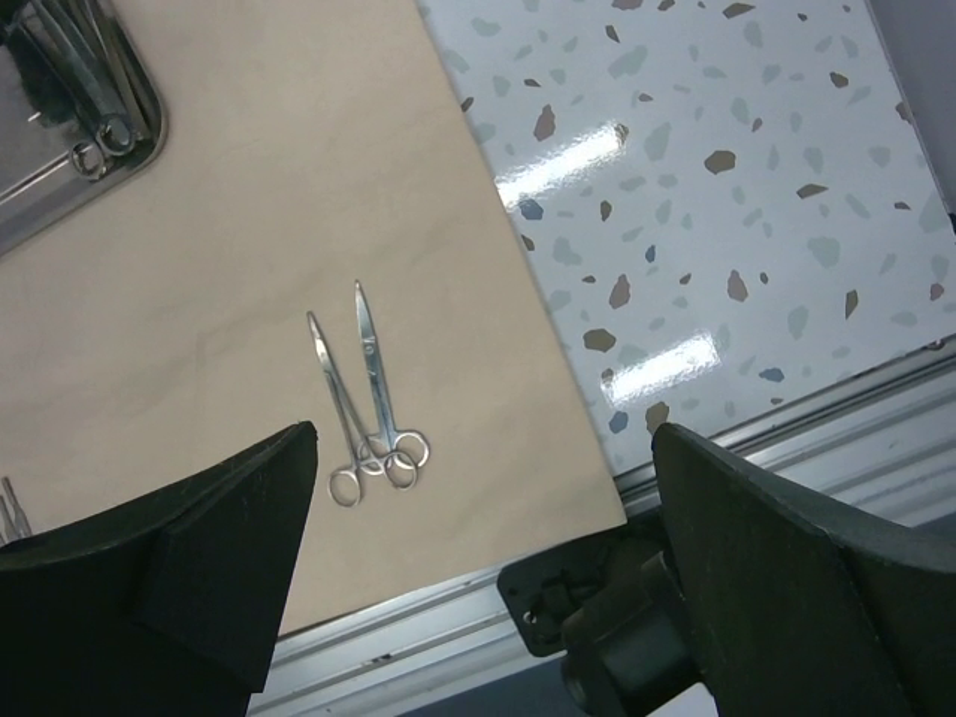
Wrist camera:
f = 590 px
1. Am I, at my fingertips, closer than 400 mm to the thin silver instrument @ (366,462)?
Yes
